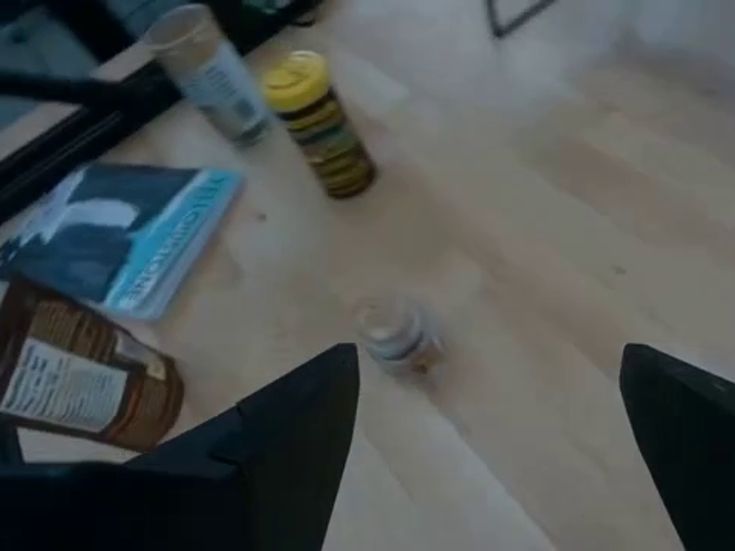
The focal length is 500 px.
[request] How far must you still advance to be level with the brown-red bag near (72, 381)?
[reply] 145 millimeters
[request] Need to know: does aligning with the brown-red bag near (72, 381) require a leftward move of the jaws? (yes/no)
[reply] yes
